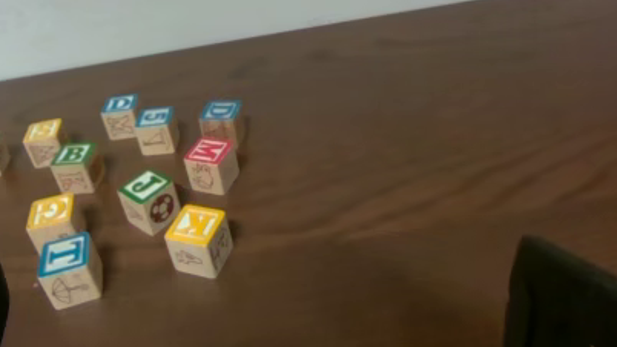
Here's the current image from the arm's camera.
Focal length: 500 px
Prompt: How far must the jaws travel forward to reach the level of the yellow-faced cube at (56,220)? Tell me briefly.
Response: 19.9 cm along the approach axis.

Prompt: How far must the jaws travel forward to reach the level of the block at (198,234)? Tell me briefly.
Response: 17.1 cm along the approach axis.

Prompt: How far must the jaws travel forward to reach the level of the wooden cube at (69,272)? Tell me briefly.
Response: 15.4 cm along the approach axis.

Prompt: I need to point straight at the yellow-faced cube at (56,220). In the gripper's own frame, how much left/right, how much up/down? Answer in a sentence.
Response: Move the gripper 12.9 cm to the left and 13.4 cm down.

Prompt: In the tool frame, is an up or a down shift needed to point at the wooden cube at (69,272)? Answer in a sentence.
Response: For pointing at the wooden cube at (69,272), the required vertical shift in the end effector's frame is down.

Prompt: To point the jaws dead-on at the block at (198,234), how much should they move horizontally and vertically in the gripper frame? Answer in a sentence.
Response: The sideways and vertical offset from the gripper's axis to the block at (198,234) is 3.0 cm to the left and 12.3 cm down.

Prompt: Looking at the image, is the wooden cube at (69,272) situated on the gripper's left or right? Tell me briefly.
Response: Left, judging by the image.

